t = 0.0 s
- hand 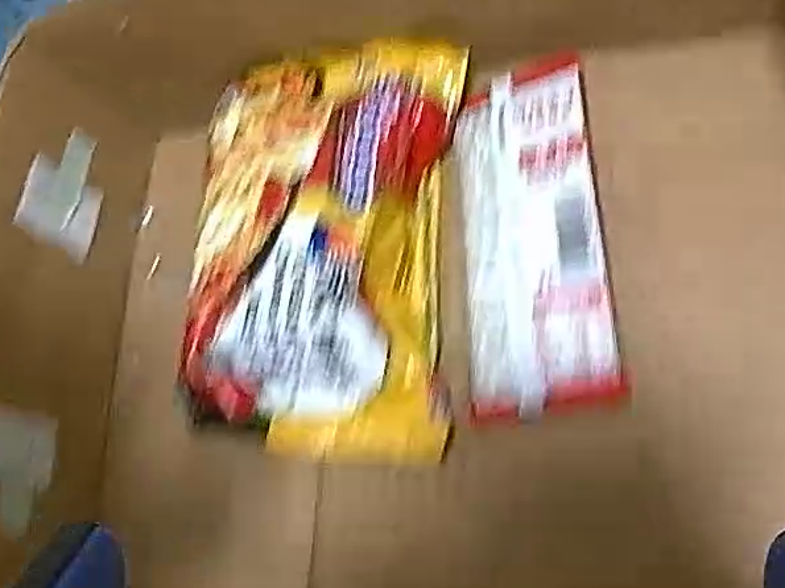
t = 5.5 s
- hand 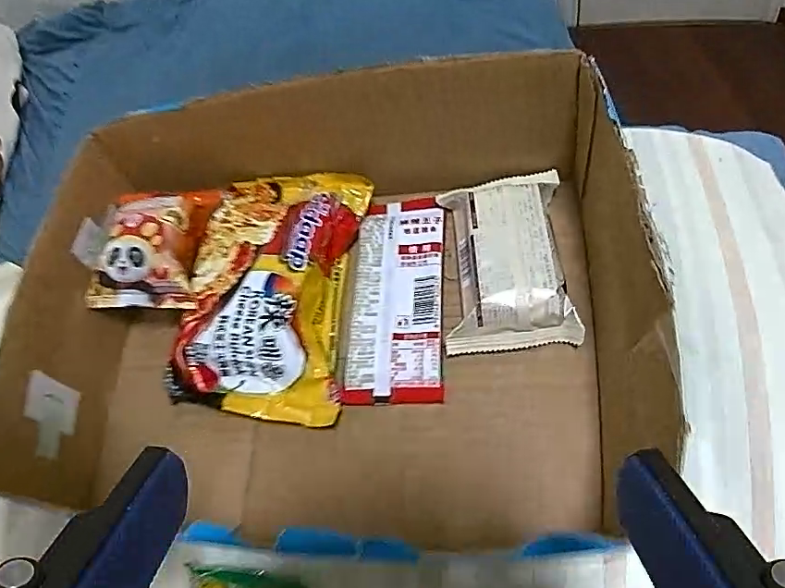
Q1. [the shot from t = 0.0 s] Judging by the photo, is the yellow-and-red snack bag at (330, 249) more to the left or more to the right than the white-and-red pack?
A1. Left.

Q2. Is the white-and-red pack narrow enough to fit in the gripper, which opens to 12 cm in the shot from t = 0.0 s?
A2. Yep.

